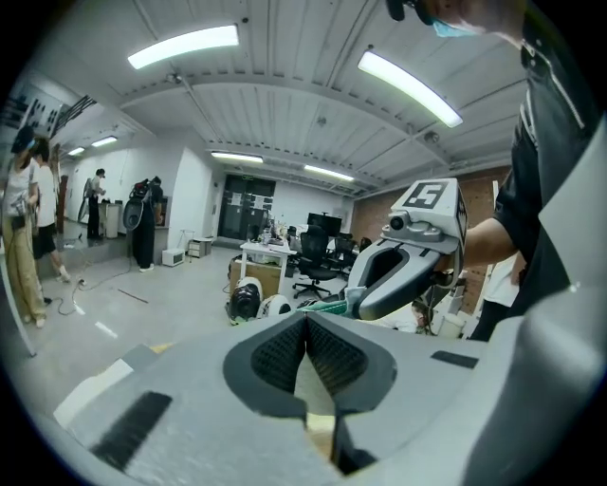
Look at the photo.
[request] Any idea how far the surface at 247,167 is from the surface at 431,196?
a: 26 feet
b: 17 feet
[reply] b
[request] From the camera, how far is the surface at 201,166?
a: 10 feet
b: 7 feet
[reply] a
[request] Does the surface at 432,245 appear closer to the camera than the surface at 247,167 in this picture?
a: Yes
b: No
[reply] a
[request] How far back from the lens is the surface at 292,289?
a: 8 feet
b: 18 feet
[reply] a
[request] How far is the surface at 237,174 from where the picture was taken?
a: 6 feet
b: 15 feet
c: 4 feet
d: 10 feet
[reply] b
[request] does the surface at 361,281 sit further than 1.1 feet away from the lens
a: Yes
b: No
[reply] b
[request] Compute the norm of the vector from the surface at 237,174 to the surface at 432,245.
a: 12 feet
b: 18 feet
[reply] b
